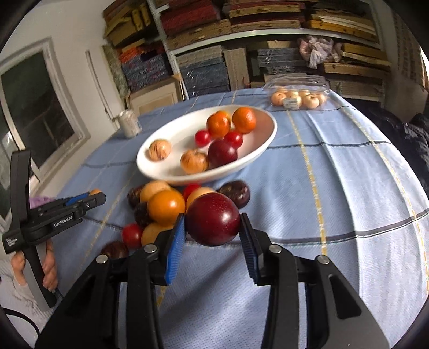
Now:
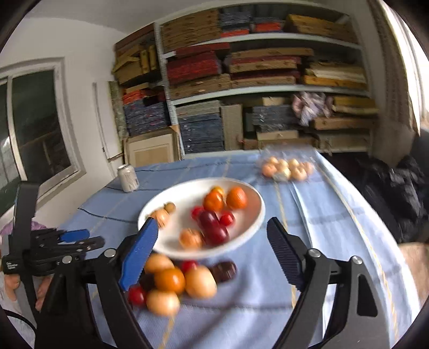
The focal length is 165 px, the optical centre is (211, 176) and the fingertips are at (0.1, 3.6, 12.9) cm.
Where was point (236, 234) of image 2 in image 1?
[246, 152]
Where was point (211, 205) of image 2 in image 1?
[216, 127]
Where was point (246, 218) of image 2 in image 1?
[256, 137]
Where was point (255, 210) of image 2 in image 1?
[266, 130]
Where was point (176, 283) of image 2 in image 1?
[173, 207]
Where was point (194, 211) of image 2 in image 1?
[197, 135]
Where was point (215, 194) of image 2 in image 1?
[220, 117]
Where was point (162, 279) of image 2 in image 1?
[155, 205]
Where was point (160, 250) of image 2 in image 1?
[158, 178]
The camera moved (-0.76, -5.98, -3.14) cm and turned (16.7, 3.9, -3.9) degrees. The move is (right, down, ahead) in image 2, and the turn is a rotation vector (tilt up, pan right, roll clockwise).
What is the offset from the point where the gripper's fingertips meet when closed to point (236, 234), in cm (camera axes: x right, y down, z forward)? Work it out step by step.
Same point in image 1: (246, 152)
Lens distortion: too large to triangulate
Depth by eye ≈ 28.1 cm
Right of the camera ≈ 4.5 cm
Down from the camera ≈ 10.3 cm
Offset = (right, down, depth) - fingertips = (4.5, 10.3, 28.1) - (0.1, 3.6, 12.9) = (4.4, 6.7, 15.2) cm
Would closing now pinch that exact spot? no
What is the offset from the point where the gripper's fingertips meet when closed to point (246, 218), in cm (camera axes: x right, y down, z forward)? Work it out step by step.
Same point in image 1: (256, 137)
Lens distortion: too large to triangulate
Depth by eye ≈ 31.3 cm
Right of the camera ≈ 6.7 cm
Down from the camera ≈ 8.2 cm
Offset = (right, down, depth) - fingertips = (6.7, 8.2, 31.3) - (0.1, 3.6, 12.9) = (6.6, 4.6, 18.4) cm
Would closing now pinch that exact spot? no
